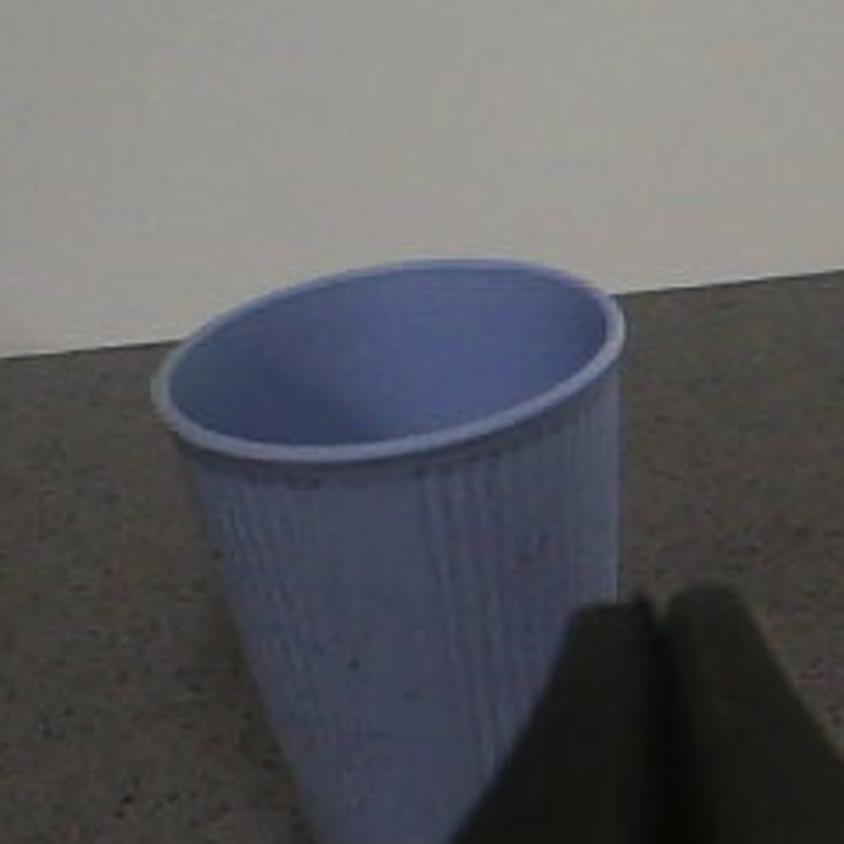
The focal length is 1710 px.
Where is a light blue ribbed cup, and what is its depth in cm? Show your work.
Pixel: (481, 523)
Edges: (239, 636), (618, 501)
Size in pixels = √((618 − 239)² + (636 − 501)²) = 402 px
Actual size ≈ 6.9 cm
Distance = focal length × actual size ÷ size in pixels = 1710 × 6.9 ÷ 402 = 29.4 cm
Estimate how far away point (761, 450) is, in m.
0.48
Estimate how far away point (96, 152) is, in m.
0.57
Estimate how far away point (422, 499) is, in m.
0.27
